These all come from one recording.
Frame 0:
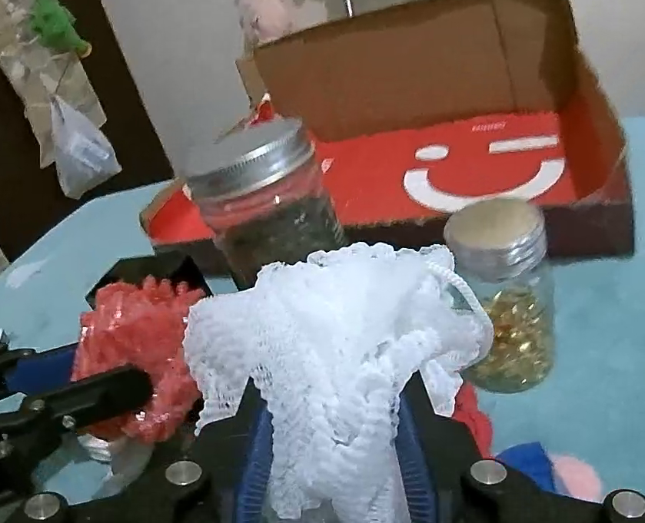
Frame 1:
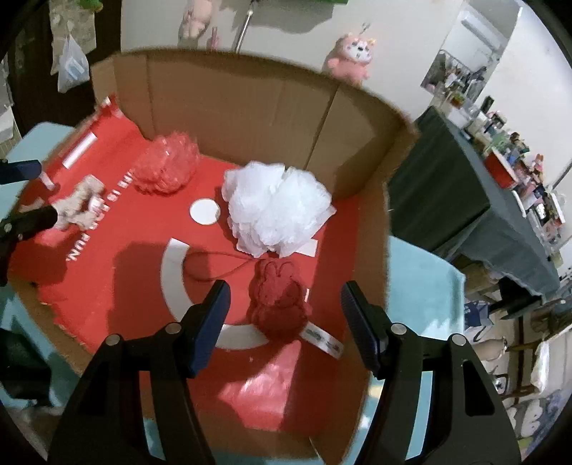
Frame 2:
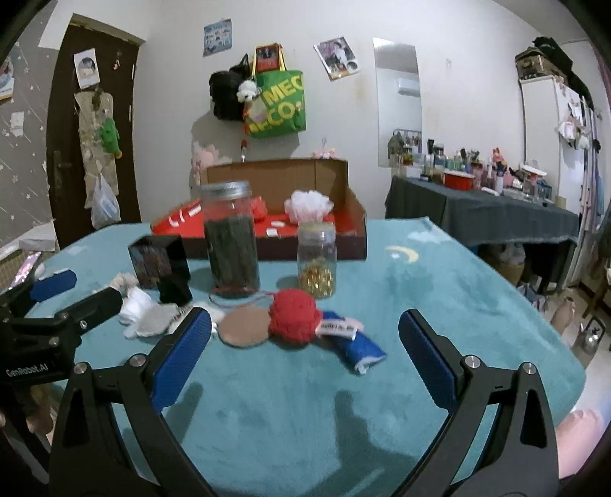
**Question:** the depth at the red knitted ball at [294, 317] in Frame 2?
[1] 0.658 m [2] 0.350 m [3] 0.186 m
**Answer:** 3

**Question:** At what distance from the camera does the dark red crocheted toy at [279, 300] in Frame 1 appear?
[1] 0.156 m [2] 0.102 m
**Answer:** 1

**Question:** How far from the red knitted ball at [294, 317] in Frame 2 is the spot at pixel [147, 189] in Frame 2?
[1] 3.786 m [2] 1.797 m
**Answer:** 2

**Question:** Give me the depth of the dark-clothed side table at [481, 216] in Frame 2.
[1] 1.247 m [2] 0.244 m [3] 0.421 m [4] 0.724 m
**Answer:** 4

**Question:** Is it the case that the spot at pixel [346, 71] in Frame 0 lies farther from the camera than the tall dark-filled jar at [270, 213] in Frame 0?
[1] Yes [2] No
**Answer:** 1

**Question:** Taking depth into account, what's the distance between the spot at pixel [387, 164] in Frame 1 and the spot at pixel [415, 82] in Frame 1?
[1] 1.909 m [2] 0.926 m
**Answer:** 2

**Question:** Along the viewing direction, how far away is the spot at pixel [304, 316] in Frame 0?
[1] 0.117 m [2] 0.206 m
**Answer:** 1

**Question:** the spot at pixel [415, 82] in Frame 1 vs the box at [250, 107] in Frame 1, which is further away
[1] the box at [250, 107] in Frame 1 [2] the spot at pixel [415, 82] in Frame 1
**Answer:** 2

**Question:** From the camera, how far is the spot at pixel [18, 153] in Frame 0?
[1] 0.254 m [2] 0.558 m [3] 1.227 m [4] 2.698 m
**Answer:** 3

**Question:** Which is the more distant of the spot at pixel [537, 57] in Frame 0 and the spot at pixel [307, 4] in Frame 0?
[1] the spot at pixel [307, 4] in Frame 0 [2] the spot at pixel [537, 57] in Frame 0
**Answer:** 1

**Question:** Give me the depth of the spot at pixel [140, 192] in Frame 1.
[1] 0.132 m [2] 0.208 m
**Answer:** 2

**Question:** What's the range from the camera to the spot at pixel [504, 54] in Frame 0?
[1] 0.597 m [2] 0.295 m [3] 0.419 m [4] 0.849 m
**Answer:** 3

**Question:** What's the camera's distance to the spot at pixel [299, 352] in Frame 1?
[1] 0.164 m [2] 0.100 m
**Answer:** 1

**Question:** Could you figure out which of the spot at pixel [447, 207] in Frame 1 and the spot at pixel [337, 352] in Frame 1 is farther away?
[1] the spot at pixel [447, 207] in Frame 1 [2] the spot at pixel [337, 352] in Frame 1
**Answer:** 1

